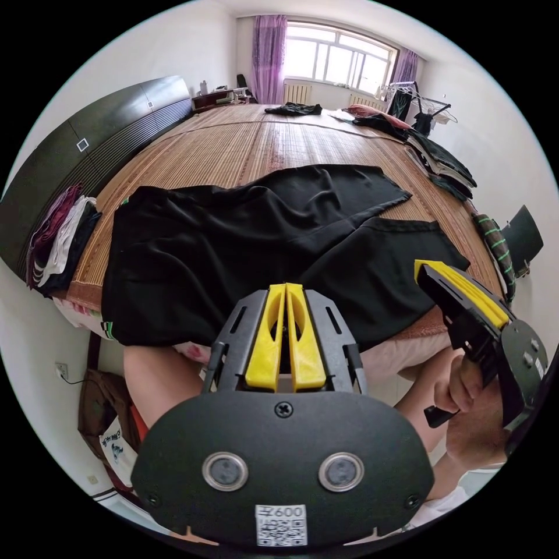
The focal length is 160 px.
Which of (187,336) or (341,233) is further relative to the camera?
(341,233)

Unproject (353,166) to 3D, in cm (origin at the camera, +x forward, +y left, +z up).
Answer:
(43.9, -24.2, 39.6)

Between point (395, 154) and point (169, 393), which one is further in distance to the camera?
point (395, 154)

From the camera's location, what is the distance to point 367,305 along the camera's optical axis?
25.4 cm

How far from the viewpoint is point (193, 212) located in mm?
314

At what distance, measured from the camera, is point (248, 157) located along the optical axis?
0.446 m

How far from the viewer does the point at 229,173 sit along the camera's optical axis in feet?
1.326

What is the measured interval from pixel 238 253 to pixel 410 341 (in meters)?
0.359

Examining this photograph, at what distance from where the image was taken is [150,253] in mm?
253

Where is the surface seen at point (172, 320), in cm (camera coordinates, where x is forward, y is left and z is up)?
(20.6, 16.1, -5.4)

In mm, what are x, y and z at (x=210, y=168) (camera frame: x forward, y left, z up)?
(415, 226, 364)

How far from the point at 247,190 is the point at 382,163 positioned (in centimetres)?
61.3

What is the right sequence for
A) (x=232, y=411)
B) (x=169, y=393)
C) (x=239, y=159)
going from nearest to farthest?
(x=232, y=411) < (x=169, y=393) < (x=239, y=159)

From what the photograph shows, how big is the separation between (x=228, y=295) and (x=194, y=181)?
38.9 cm

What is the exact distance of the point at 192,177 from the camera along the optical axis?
15.62 inches

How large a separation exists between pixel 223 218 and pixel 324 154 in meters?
0.472

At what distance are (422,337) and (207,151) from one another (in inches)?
34.01

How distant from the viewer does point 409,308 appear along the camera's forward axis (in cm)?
25.4

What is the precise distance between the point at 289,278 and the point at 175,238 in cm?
23.7

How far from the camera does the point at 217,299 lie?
235 millimetres

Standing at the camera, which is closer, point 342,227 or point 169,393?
point 169,393

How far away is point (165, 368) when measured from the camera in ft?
0.653

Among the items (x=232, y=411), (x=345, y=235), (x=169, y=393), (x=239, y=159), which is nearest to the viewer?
(x=232, y=411)
